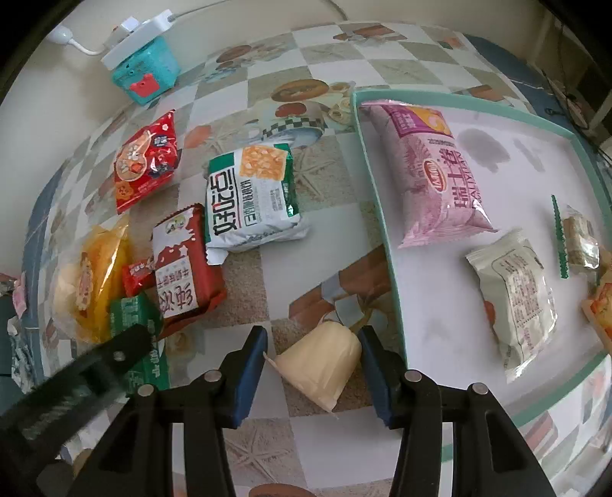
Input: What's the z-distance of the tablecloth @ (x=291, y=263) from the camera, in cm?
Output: 13.9
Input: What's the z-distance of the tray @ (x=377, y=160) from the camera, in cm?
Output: 14.1
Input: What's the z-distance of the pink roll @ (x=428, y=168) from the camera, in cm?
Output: 10.0
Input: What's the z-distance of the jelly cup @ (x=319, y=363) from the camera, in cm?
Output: 9.5
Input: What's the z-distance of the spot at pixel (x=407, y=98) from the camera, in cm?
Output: 12.6
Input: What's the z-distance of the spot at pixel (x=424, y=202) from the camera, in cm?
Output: 10.1
